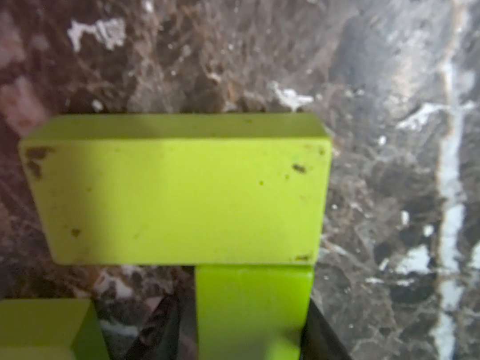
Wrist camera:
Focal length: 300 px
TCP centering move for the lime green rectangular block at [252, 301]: 0.4 cm right and 2.1 cm up
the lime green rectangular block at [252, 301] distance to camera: 7.4 cm
